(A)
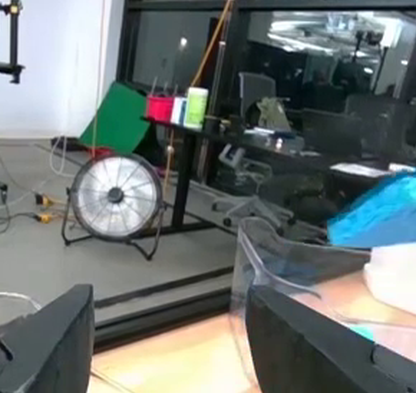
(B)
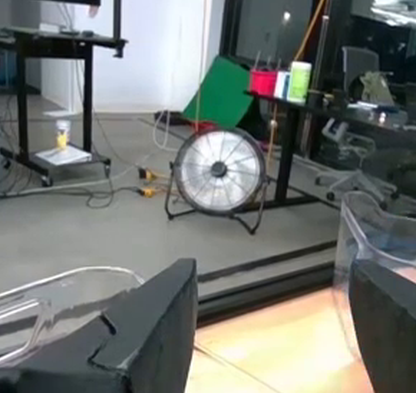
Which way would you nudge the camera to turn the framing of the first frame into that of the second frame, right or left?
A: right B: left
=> B
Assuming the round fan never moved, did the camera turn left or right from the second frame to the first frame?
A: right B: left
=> A
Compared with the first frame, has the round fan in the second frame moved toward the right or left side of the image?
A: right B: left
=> A
